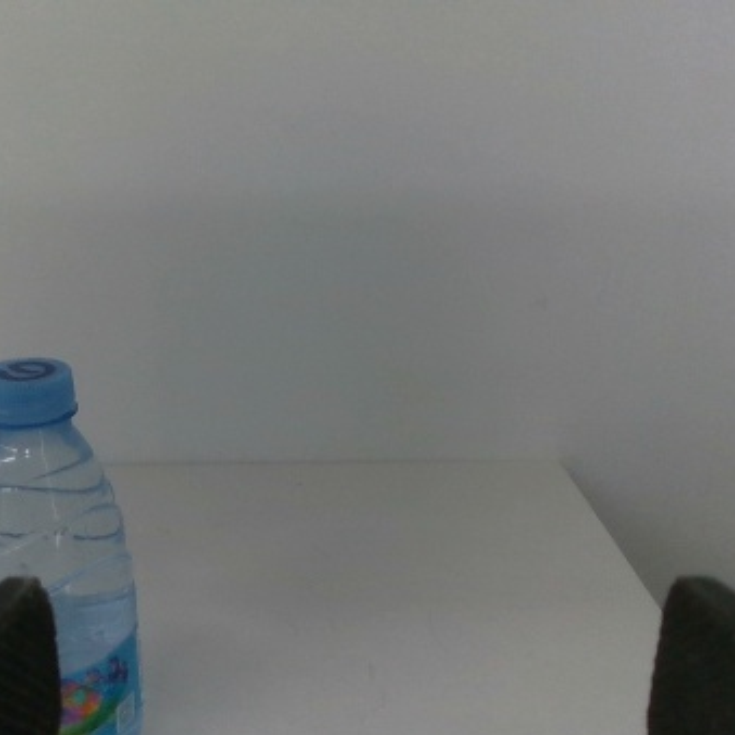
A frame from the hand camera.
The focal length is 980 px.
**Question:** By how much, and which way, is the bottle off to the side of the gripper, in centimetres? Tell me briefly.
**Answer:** Should be 9.5 centimeters left.

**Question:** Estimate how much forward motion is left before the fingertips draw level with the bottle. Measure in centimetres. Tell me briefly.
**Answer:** Still 18.9 centimeters.

